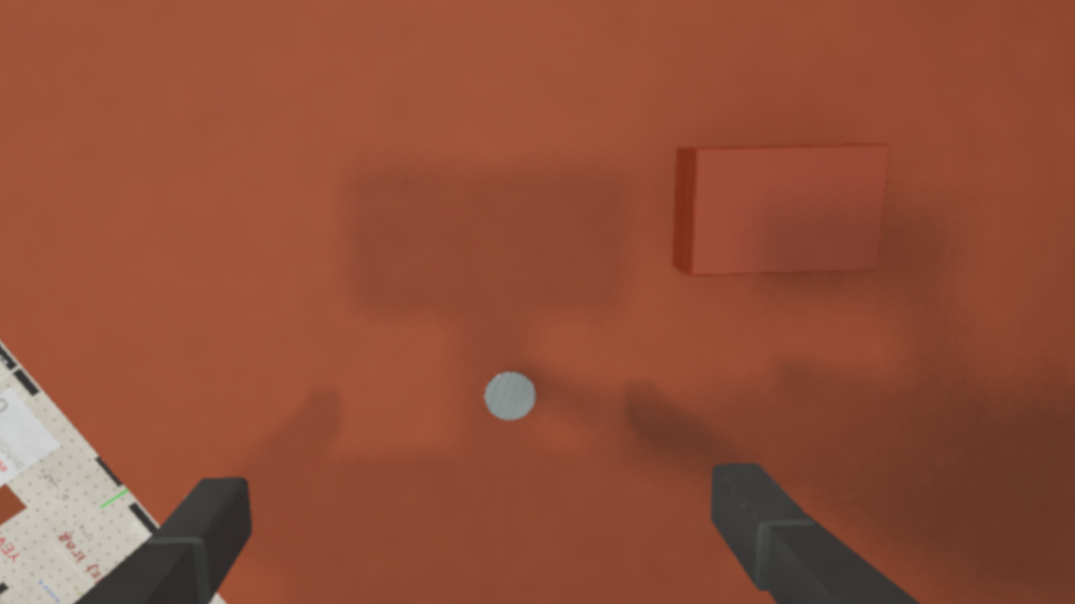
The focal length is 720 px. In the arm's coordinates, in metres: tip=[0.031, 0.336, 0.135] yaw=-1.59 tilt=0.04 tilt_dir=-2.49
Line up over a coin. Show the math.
Coin: at (510, 395)
Spot straight below the gripper: (465, 307)
Error right in the picture ~ 0.018 m
Error up in the picture ~ -0.039 m
Picture right, in the arm's axes = (cos(yaw), sin(yaw)) = (cos(-1.59), sin(-1.59)) = (-0.019, -1.000)
Picture up, in the arm's axes = (-sin(yaw), cos(yaw)) = (1.000, -0.019)
Move = error right * picture right + error up * picture up = 0.018 * (-0.019, -1.000) + (-0.039) * (1.000, -0.019) = (-0.039, -0.017) m
Goal = tip + move = (0.031, 0.336) + (-0.039, -0.017) = (-0.008, 0.319) m
Length of the move = sqrt((-0.039)**2 + (-0.017)**2) = 0.043 m
Lined up before moving (within 0.02 m)? 0.043 >= 0.02, so no
